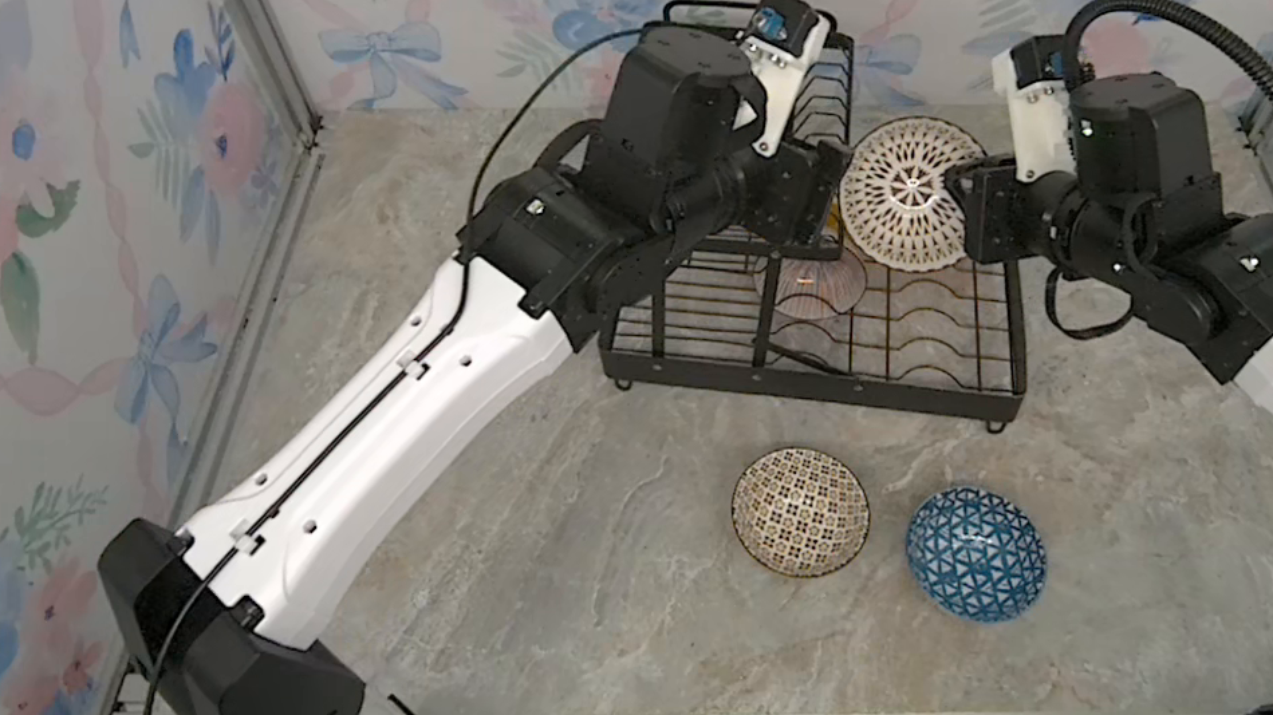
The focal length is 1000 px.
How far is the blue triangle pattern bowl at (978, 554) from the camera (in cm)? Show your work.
Opposite edges: (933, 599), (1023, 509)
True size ≈ 11.0 cm
Apparent size = √((1023 - 933)² + (599 - 509)²) = 127 px
Distance from the camera = focal length · true size / apparent size = 1000 · 11.0 / 127 = 86.6 cm
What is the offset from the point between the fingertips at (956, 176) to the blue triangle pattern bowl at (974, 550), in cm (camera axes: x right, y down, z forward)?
4.6, 32.5, 12.6
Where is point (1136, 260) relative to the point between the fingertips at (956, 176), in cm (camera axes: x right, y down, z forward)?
4.7, 5.6, -21.7
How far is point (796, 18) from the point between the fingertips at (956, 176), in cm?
23.8
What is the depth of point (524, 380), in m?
0.48
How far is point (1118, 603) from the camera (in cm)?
87.0
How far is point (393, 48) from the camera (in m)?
1.19
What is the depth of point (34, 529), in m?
0.78
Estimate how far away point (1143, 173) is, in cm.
54.4
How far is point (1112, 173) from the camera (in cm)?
55.9
